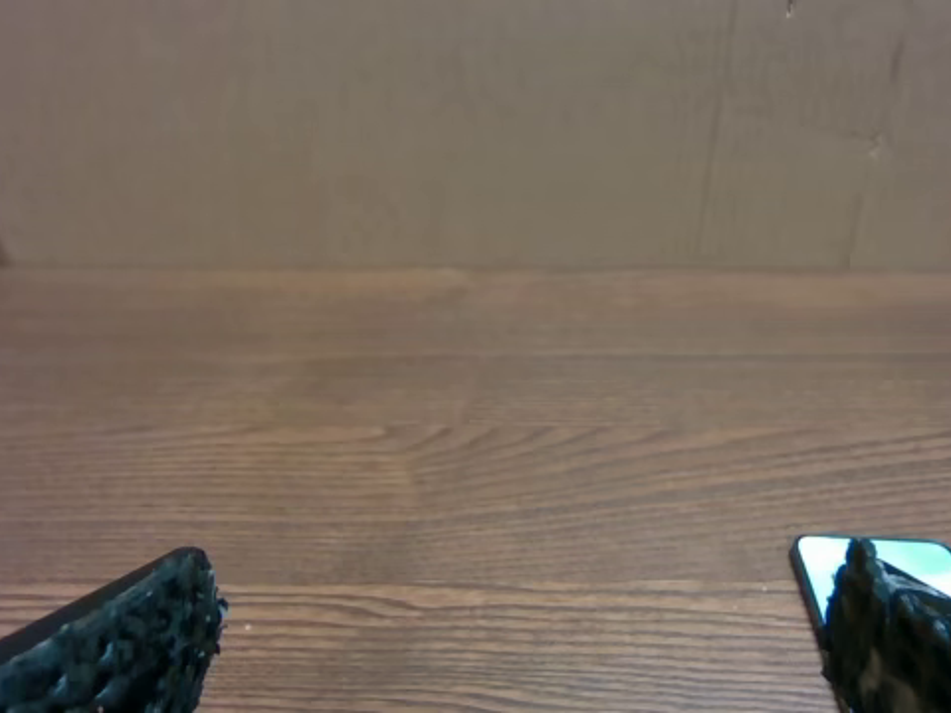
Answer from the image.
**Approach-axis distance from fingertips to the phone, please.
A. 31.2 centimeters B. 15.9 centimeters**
B.

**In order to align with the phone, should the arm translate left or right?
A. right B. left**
A.

